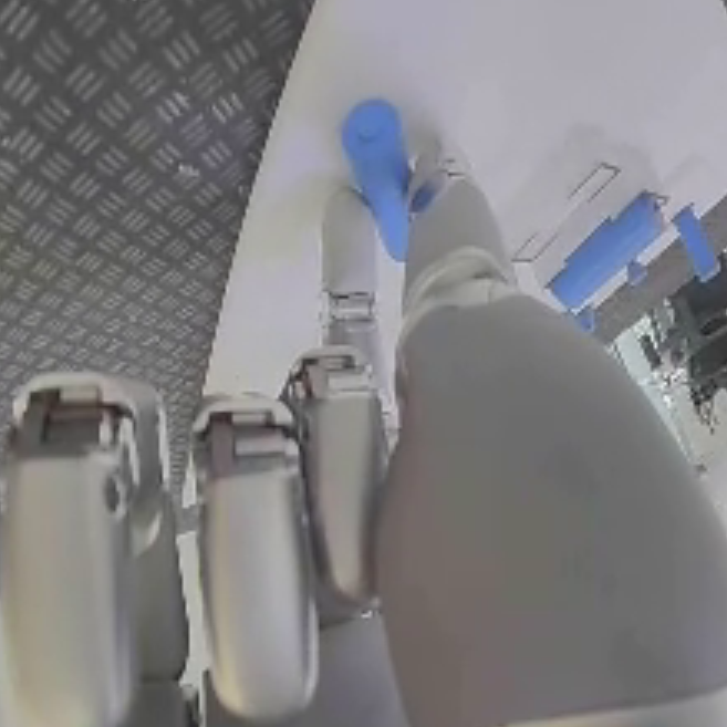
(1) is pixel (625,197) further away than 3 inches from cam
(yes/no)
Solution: yes
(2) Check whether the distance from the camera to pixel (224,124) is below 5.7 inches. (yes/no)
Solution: yes
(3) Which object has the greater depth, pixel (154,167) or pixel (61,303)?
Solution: pixel (61,303)
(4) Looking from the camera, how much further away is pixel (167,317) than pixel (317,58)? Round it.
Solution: about 2 inches
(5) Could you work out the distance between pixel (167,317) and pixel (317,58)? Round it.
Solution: about 4 inches
